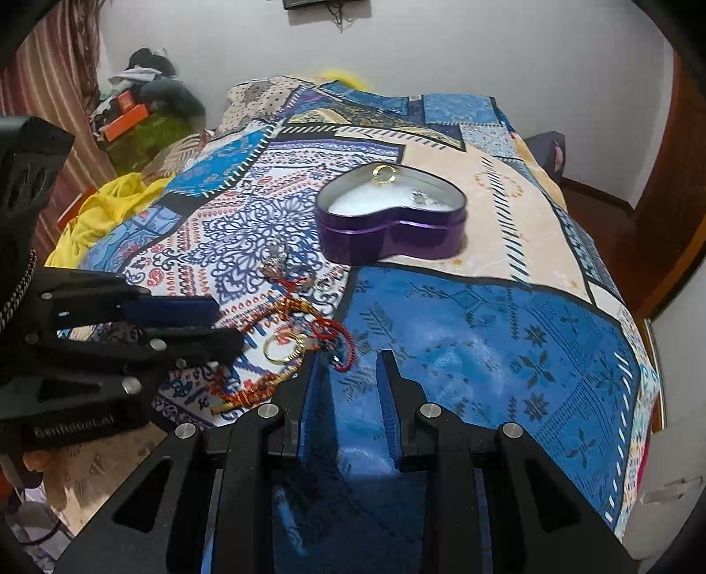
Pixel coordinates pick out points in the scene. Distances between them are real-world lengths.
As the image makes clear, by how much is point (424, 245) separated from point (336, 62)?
4.640 feet

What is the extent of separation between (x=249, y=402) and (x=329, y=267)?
95 mm

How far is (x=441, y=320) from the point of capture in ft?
0.427

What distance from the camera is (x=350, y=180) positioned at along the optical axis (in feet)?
0.646

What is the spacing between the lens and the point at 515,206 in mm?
200

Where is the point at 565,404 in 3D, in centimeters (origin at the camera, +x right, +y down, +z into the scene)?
(10.4, 5.2, 8.8)

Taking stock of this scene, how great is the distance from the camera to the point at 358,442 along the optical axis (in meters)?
0.102

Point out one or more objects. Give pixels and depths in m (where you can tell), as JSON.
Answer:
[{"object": "gold hoop", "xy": [282, 347]}, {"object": "bedspread", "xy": [485, 331], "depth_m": 0.120}, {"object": "yellow cloth", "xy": [102, 212]}, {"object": "red-gold chain", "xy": [251, 397]}, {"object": "red thread bracelet", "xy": [335, 331]}, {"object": "gold ring", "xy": [385, 172]}]

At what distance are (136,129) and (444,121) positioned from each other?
1.544 m

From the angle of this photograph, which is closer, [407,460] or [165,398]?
[407,460]

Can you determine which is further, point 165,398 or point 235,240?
point 235,240

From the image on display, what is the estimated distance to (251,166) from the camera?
0.940ft

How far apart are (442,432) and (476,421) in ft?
0.138

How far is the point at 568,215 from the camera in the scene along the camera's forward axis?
0.211m

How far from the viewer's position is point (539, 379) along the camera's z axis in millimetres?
98

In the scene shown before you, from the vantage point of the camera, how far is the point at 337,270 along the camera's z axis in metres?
0.170

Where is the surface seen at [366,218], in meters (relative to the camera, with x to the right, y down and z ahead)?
(0.013, -0.041, 0.148)

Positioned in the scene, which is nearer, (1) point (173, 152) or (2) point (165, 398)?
(2) point (165, 398)
